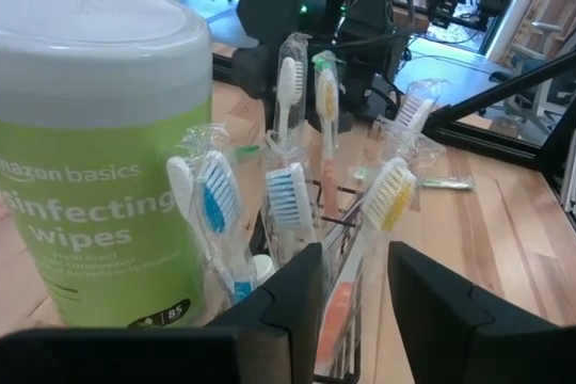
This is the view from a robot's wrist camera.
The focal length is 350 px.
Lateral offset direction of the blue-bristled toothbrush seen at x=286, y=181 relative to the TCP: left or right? To center on the blue-bristled toothbrush seen at x=286, y=181, the arm must translate left.
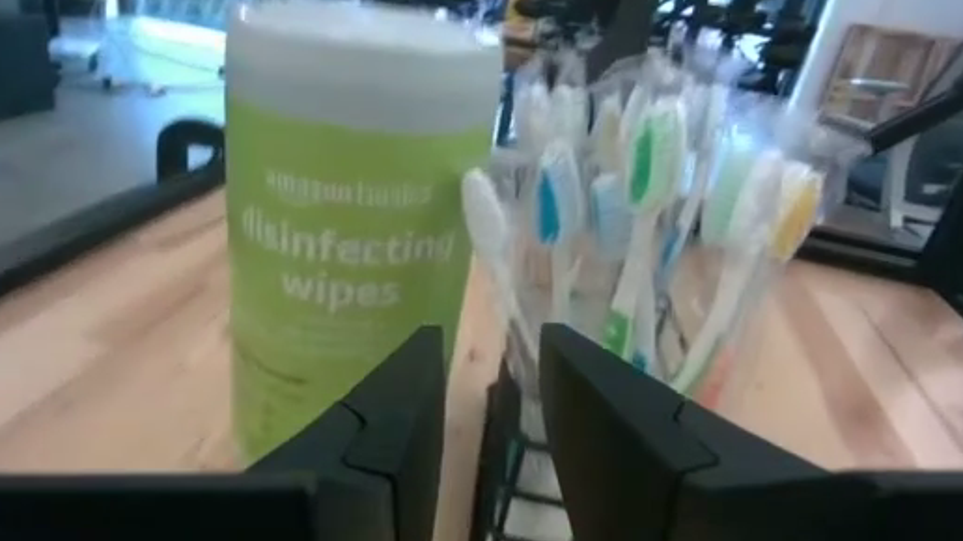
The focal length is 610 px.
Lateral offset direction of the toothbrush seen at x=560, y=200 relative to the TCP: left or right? To center on the toothbrush seen at x=560, y=200, the arm must translate right.
